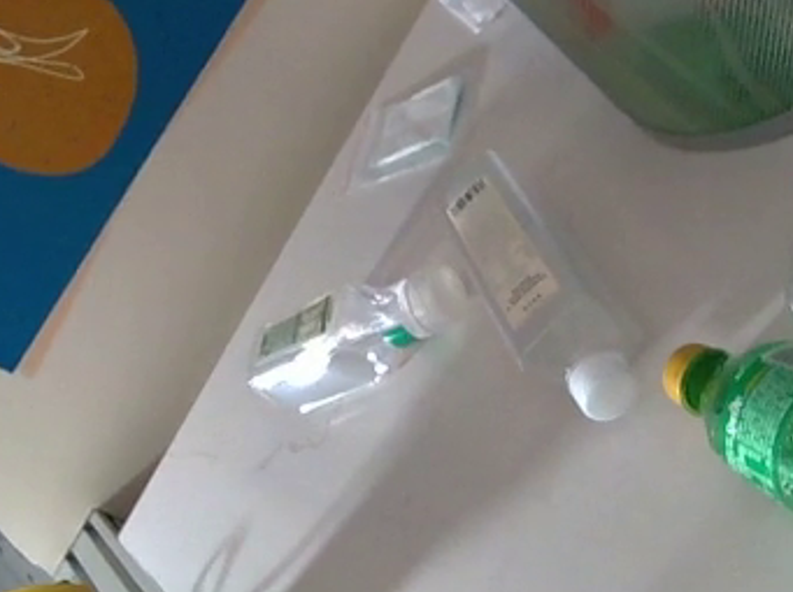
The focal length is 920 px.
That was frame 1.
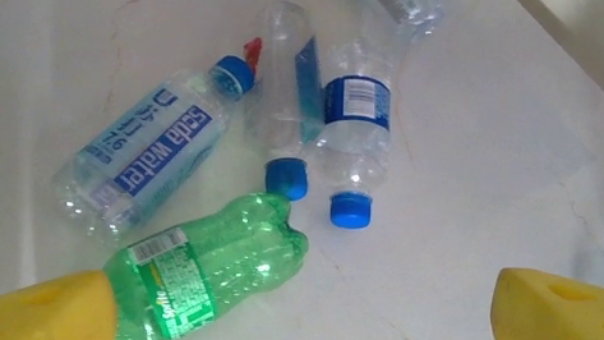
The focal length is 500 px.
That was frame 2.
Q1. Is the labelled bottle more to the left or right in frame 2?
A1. left

